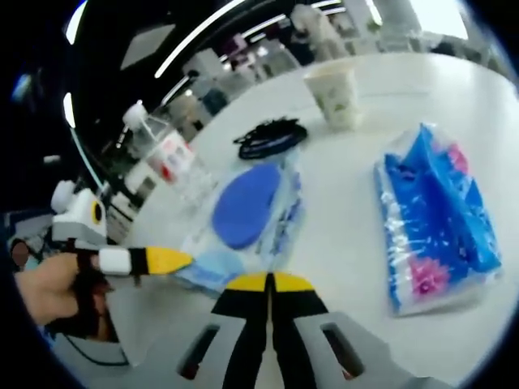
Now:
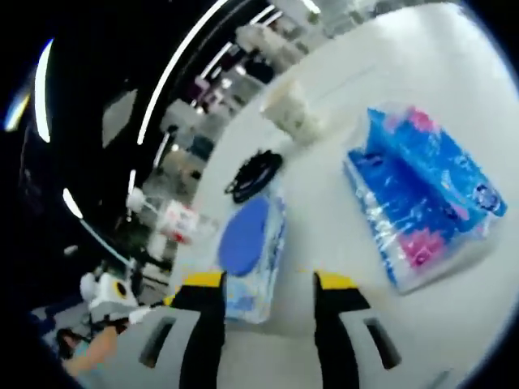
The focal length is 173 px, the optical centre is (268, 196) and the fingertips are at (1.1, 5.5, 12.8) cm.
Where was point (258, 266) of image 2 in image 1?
[259, 245]
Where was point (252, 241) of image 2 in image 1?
[255, 214]
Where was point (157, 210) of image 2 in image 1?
[154, 135]
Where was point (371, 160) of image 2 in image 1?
[403, 172]
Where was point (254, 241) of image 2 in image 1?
[257, 214]
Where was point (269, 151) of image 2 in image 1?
[295, 120]
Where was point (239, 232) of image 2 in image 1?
[240, 197]
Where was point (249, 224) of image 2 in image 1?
[254, 192]
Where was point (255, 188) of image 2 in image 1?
[268, 150]
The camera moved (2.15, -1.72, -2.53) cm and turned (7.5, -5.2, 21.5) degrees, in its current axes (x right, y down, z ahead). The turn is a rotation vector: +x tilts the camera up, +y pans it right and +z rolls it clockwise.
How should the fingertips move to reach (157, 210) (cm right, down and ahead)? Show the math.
In image 1: (154, 135)
Lens distortion: too large to triangulate
Depth ≈ 20.8 cm
Right of the camera ≈ -15.7 cm
Down from the camera ≈ 1.9 cm
Offset = (right, down, depth) − fingertips = (-15.7, 1.9, 20.8) − (1.1, 5.5, 12.8) = (-16.8, -3.6, 8.0) cm
Between the fingers? no
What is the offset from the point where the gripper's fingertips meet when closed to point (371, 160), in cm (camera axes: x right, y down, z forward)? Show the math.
In image 1: (403, 172)
Lens distortion: too large to triangulate
Depth ≈ 13.5 cm
Right of the camera ≈ 9.4 cm
Down from the camera ≈ -3.3 cm
Offset = (right, down, depth) − fingertips = (9.4, -3.3, 13.5) − (1.1, 5.5, 12.8) = (8.3, -8.8, 0.7) cm
Between the fingers? no
